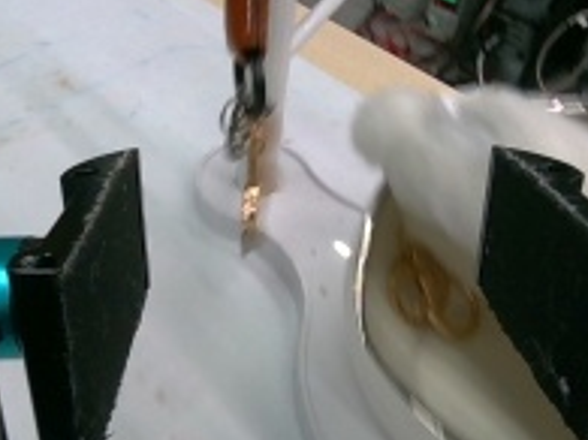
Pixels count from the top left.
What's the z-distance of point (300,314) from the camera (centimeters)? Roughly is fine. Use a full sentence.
Measured from the camera, point (300,314) is 28cm away.
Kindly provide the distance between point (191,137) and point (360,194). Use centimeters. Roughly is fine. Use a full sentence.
The actual distance between point (191,137) and point (360,194) is close to 10cm.
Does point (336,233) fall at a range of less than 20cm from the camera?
No.
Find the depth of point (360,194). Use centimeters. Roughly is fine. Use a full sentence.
The camera is separated from point (360,194) by 31cm.
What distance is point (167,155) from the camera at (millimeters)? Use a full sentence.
In camera coordinates, point (167,155) has a depth of 341mm.
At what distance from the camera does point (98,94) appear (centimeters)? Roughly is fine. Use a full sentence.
Point (98,94) appears at a camera distance of 37cm.
